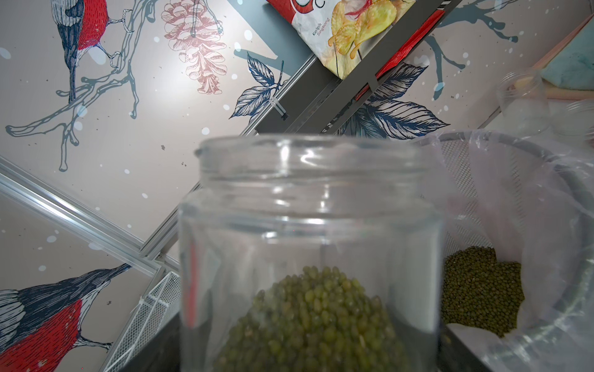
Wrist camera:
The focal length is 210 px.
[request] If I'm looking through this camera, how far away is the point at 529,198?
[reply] The depth is 7.4 in.
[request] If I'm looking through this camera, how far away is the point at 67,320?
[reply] The depth is 14.1 in.
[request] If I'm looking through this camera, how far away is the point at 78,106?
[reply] The depth is 16.5 in.
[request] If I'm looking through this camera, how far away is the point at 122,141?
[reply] The depth is 17.8 in.
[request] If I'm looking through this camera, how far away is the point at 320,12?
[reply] The depth is 14.6 in.
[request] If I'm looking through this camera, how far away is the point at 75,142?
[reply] The depth is 17.1 in.
